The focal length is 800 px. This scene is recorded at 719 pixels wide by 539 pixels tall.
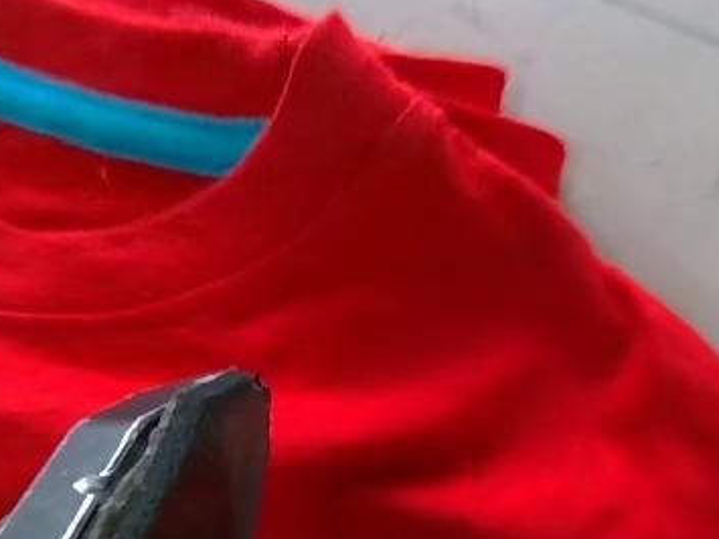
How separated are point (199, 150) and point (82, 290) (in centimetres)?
3.5

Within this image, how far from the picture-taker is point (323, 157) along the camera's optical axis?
14.3 cm

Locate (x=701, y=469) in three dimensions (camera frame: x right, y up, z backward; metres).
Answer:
(0.054, -0.031, -0.117)

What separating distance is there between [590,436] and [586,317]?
0.067 ft

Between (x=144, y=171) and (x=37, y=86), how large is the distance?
29 millimetres

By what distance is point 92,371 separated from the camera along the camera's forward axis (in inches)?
6.03

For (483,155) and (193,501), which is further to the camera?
(483,155)

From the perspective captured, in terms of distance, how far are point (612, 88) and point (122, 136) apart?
10.1 cm

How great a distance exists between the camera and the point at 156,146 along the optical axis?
0.540 ft

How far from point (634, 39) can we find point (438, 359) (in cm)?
8.6

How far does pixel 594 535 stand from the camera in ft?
0.381

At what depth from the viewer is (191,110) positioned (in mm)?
166

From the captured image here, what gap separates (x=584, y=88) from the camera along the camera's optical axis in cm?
16.3

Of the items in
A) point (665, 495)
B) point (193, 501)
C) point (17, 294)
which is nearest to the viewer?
point (193, 501)

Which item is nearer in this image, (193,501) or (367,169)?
(193,501)

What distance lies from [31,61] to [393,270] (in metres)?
0.092

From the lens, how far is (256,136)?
15.8cm

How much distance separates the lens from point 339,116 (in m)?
0.142

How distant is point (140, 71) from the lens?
0.553 feet

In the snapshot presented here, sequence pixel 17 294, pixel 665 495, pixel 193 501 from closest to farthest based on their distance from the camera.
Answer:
pixel 193 501
pixel 665 495
pixel 17 294

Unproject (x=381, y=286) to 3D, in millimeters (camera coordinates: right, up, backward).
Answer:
(4, -3, -141)

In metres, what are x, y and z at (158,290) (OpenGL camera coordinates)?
(-0.037, -0.004, -0.154)

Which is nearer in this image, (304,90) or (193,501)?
(193,501)
